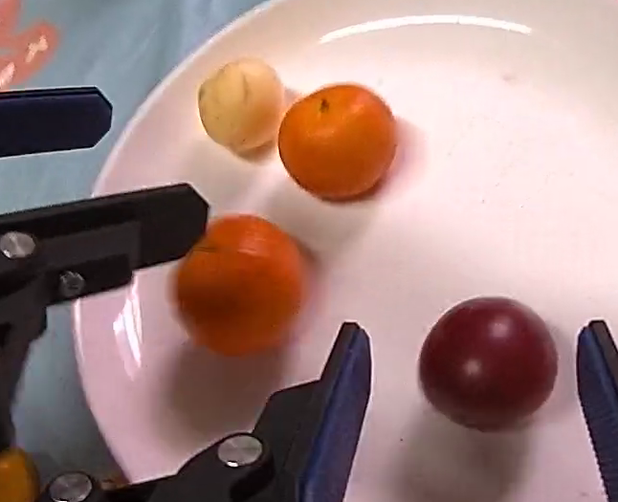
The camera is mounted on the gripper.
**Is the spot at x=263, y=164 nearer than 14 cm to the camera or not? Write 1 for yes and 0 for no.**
0

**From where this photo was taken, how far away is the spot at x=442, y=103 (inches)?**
9.2

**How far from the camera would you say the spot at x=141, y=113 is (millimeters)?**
255

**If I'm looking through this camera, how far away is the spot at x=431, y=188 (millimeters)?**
217

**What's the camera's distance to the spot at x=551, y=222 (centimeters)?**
19.2

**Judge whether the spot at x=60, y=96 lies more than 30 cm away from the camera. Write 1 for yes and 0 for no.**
0

